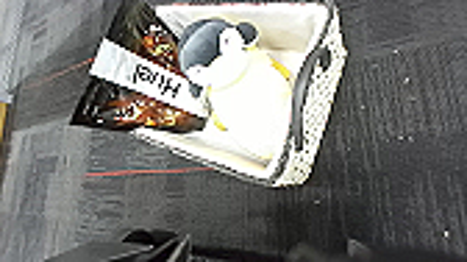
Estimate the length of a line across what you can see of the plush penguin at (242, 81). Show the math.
True size ≈ 13.6 cm
Endpoints: (212, 106), (271, 59)
Size in pixels = sqrt((271 - 212)^2 + (106 - 59)^2) = 75 px
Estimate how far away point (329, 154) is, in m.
0.463
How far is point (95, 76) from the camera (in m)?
0.401
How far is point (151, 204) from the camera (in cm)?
66.5
